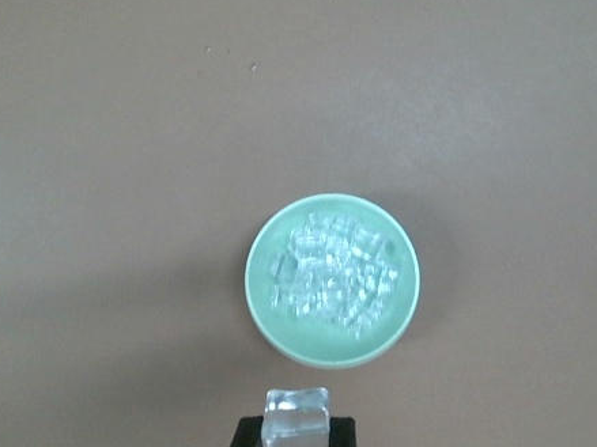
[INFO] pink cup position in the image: not in this picture
[INFO] estimated 3D distance, the point at 570,234 to the bowl @ 331,352: 229 millimetres
